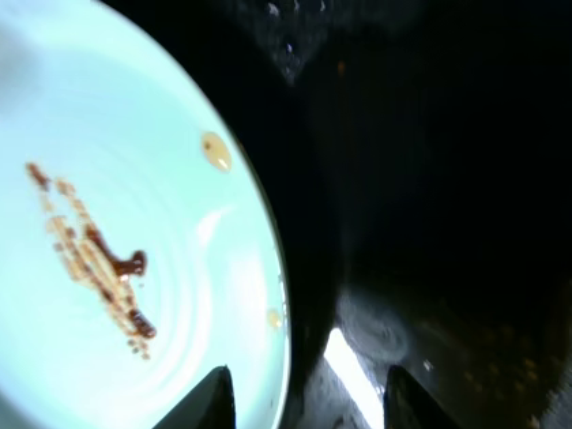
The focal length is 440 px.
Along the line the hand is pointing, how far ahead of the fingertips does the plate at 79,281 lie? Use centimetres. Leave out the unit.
6.6
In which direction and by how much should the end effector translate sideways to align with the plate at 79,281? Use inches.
left: 3.2
